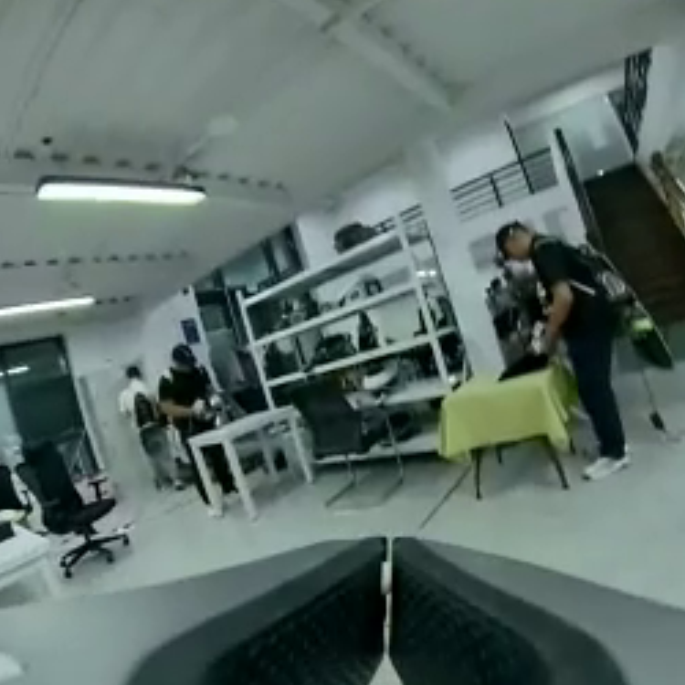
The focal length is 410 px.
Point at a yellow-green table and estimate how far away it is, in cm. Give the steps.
Location: (513, 412)
Opposite edges: (440, 440), (573, 423)
Span in pixels = √((573 − 440)² + (440 − 423)²) = 134 px
True span ≈ 43.1 cm
Distance = focal length × true span / span in pixels = 410 × 43.1 / 134 = 131.9 cm
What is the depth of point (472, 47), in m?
1.390
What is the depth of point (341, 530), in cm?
145.3
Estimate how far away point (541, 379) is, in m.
1.256
